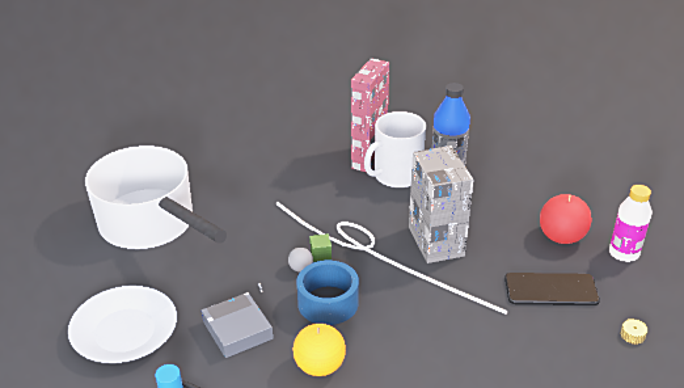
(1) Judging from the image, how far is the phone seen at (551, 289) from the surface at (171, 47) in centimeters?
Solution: 110cm.
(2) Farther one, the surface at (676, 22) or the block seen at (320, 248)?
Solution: The surface at (676, 22).
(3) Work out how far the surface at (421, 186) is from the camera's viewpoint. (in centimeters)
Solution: 138cm.
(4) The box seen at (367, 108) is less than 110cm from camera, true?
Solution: No.
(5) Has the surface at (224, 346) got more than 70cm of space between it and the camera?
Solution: Yes.
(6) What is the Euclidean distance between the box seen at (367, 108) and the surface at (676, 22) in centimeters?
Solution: 98cm.
